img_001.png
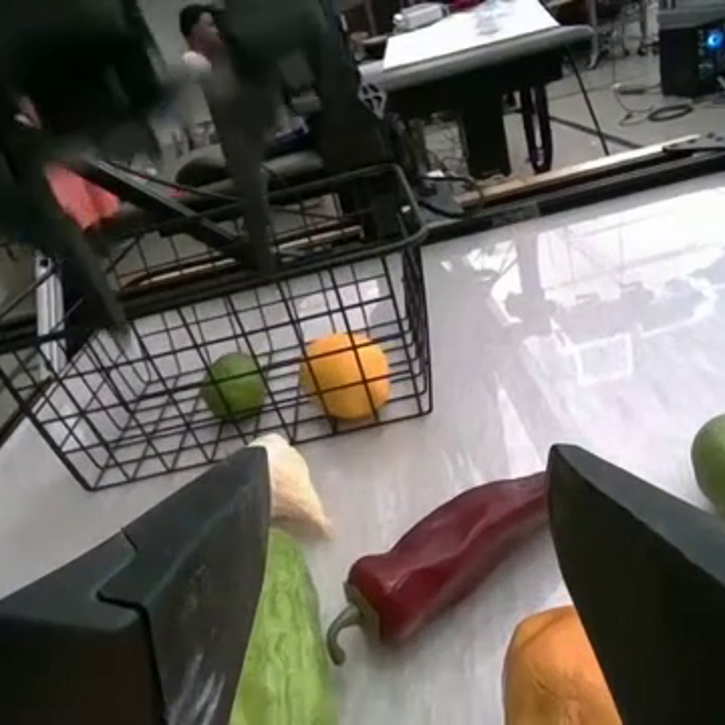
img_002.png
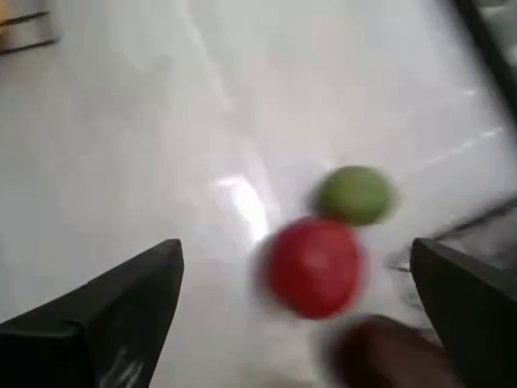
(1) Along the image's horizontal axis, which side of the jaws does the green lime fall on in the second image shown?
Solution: right
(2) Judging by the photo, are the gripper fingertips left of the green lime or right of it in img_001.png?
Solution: right
